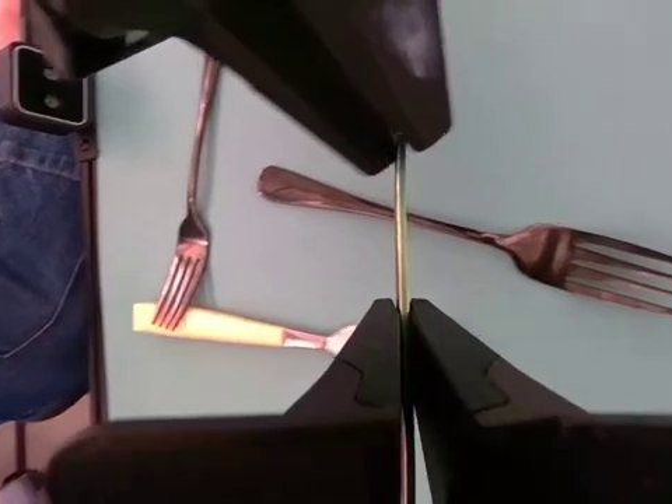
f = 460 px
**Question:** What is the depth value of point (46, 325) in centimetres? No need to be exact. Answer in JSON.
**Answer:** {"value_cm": 39}

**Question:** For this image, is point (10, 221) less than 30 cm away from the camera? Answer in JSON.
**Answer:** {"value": false}

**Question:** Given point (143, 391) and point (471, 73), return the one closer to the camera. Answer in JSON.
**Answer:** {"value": "point (471, 73)"}

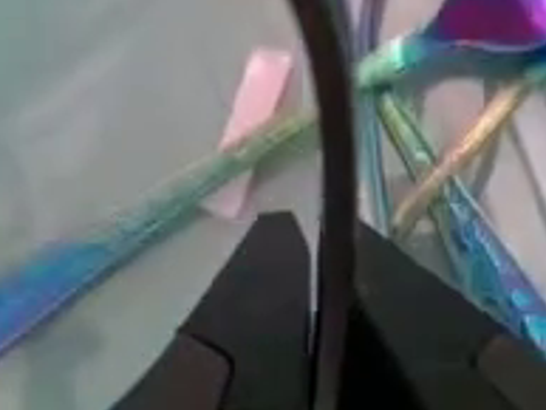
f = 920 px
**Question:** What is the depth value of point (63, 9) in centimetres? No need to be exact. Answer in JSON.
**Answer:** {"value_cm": 22}

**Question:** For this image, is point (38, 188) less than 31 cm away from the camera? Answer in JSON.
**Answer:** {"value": true}

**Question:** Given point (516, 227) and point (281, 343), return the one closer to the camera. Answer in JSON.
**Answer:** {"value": "point (281, 343)"}

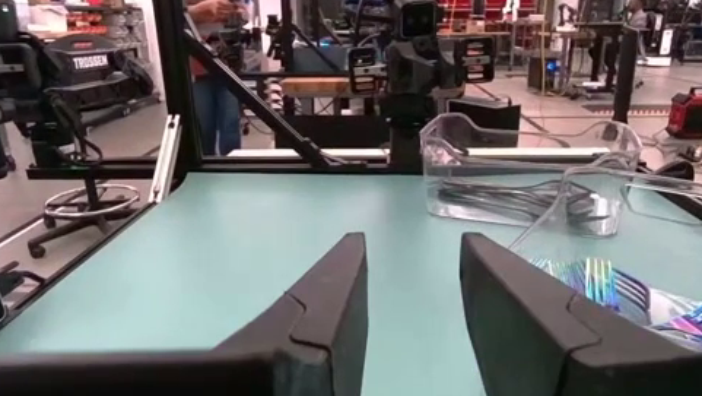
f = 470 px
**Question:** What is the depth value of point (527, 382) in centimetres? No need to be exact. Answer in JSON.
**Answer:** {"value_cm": 7}

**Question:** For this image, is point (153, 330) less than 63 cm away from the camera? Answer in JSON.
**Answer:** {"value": true}

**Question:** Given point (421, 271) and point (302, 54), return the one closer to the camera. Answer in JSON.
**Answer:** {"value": "point (421, 271)"}

